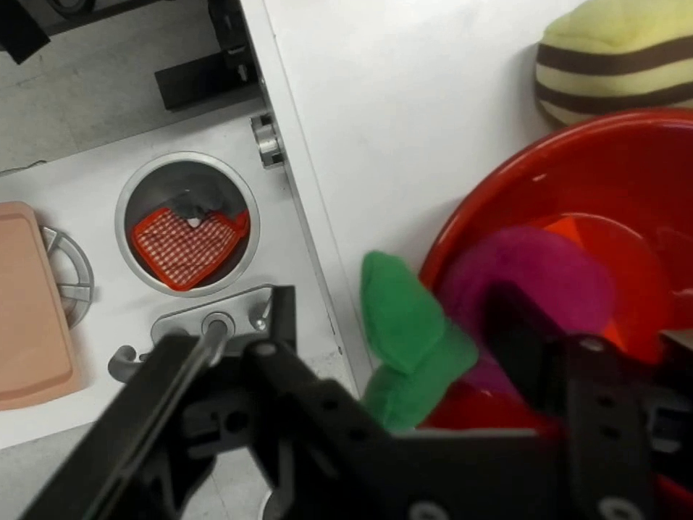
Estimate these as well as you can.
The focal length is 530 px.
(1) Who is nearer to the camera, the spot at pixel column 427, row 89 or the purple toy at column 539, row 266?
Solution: purple toy at column 539, row 266
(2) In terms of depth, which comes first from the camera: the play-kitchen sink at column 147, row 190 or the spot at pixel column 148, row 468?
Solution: spot at pixel column 148, row 468
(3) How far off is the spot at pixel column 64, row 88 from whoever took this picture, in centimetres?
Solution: 95.5
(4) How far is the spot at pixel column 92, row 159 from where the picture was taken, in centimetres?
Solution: 56.9
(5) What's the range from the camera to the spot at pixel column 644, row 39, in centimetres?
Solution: 17.2
